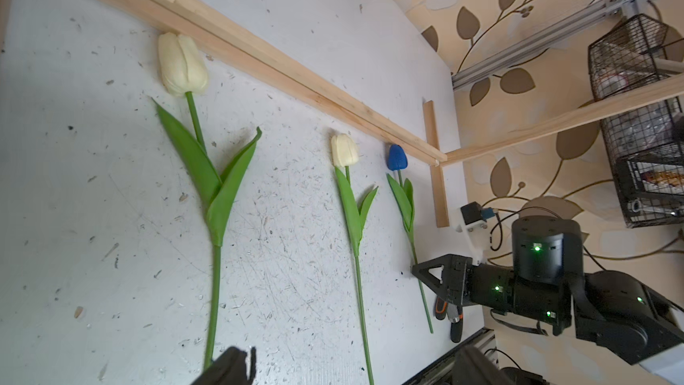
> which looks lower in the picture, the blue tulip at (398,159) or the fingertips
The fingertips.
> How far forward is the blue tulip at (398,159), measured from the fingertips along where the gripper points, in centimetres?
37.9 centimetres.
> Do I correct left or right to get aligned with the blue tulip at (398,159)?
Right.
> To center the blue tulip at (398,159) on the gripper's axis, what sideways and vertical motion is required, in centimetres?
Right 7.6 centimetres, then down 4.6 centimetres.
